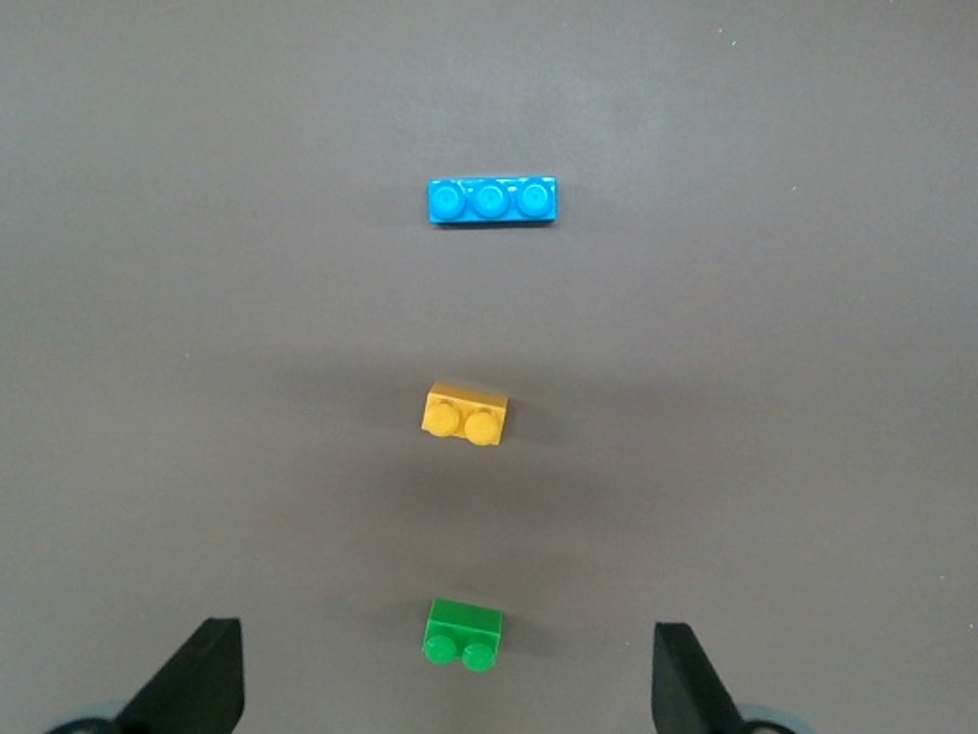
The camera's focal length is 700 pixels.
Let me know the depth of the blue three-stud brick at (456, 200). In mm, please.
497 mm
How far do the arm's fingertips sit from the yellow block at (460, 411) (mm)?
382 mm
How big is the gap between the gripper tips and the green brick at (463, 630) (mm)?
444 mm
